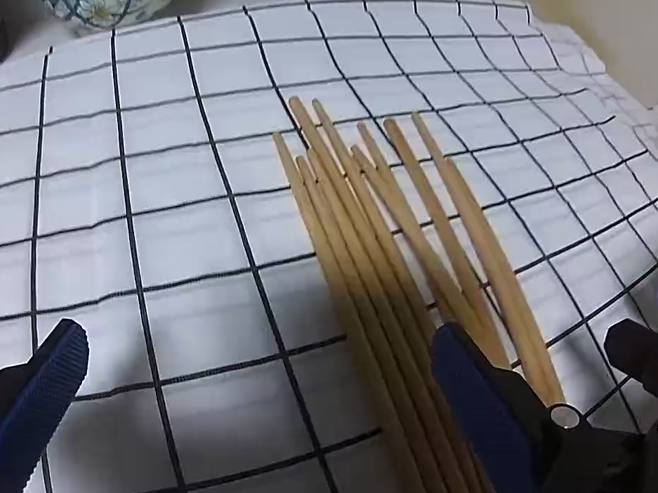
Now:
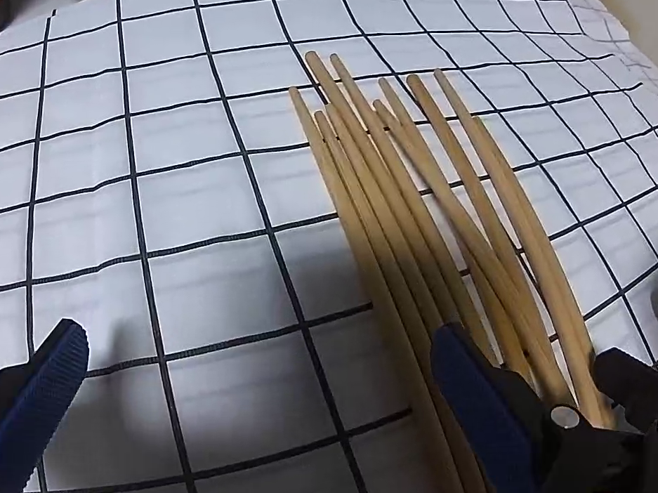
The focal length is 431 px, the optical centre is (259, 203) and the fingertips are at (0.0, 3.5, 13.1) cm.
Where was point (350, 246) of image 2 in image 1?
[326, 282]
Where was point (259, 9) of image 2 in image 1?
[246, 53]
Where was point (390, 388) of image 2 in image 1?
[362, 410]
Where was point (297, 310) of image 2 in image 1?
[278, 341]
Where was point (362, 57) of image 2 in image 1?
[342, 102]
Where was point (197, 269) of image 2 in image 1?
[189, 303]
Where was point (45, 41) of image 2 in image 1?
[44, 79]
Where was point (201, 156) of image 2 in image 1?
[191, 198]
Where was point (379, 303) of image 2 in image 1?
[352, 334]
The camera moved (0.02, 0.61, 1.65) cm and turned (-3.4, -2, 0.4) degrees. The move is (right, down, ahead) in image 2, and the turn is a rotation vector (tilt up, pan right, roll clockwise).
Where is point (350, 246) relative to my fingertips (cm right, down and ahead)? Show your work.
Same point in image 1: (326, 282)
Lens distortion: too large to triangulate
Estimated depth ≈ 15.6 cm
Right of the camera = (x - centre x) · depth / focal length = (350 - 259) · 15.6 / 431 = 3.3 cm
Down from the camera = (y - centre y) · depth / focal length = (246 - 203) · 15.6 / 431 = 1.6 cm
From the fingertips = (right, down, depth) - fingertips = (3.3, 1.6, 15.6) - (0.0, 3.5, 13.1) = (3.3, -1.9, 2.5) cm
Between the fingers? no
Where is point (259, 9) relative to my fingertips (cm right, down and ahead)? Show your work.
Same point in image 1: (246, 53)
Lens distortion: too large to triangulate
Estimated depth ≈ 24.3 cm
Right of the camera ≈ 0.0 cm
Down from the camera ≈ -11.8 cm
From the fingertips = (right, down, depth) - fingertips = (0.0, -11.8, 24.3) - (0.0, 3.5, 13.1) = (0.0, -15.3, 11.2) cm
Between the fingers? no
